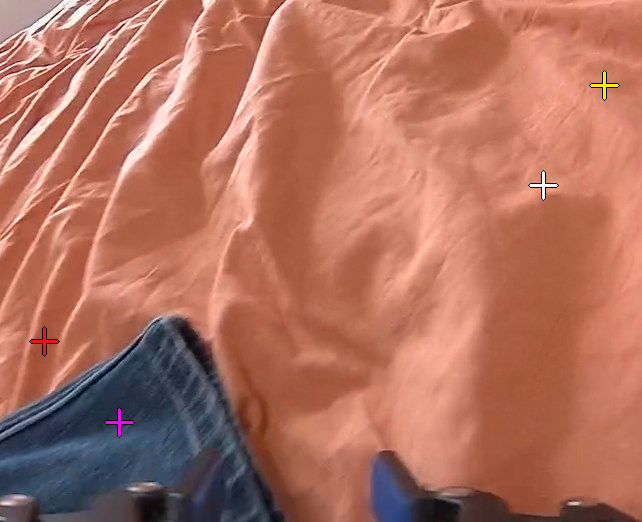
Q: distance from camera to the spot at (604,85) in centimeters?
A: The depth is 23.0 centimeters.
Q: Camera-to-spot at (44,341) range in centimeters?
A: The depth is 27.7 centimeters.
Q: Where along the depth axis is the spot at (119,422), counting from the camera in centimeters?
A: 21.7 centimeters or so.
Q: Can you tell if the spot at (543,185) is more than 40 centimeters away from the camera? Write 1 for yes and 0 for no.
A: 0
